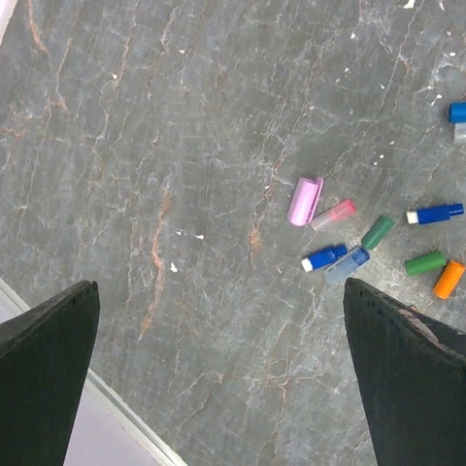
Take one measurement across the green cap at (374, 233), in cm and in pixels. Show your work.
Real size: about 3.0 cm
Opposite edges: (364, 246), (388, 218)
Size in pixels = sqrt((388 - 364)^2 + (246 - 218)^2) = 37 px
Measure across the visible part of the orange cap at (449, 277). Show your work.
Real size: about 3.0 cm
Opposite edges: (439, 296), (458, 263)
Size in pixels = sqrt((458 - 439)^2 + (296 - 263)^2) = 38 px
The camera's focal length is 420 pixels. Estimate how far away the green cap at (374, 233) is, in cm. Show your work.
Depth = focal length * real size / size in pixels = 420 * 3.0 / 37 = 34.1 cm
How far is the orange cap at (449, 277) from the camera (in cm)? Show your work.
Depth = focal length * real size / size in pixels = 420 * 3.0 / 38 = 33.2 cm
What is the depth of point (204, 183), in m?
0.412
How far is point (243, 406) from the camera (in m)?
0.441
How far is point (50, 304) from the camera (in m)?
0.116
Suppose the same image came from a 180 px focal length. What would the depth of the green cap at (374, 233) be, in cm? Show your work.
Depth = focal length * real size / size in pixels = 180 * 3.0 / 37 = 14.6 cm
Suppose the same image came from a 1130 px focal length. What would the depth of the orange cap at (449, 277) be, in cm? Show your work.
Depth = focal length * real size / size in pixels = 1130 * 3.0 / 38 = 89.2 cm
